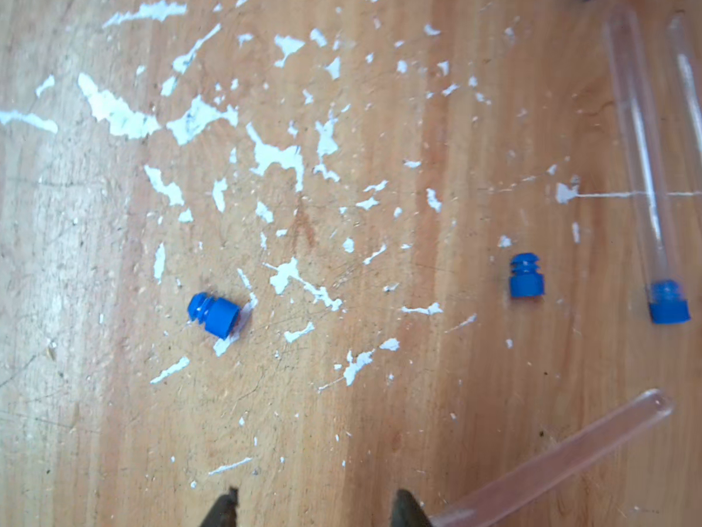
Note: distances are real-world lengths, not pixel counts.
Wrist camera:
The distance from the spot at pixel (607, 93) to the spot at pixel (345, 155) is 15.4 cm.
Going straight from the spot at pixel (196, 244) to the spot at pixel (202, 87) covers 6.8 cm.
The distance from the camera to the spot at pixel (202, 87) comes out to 18.3 cm.
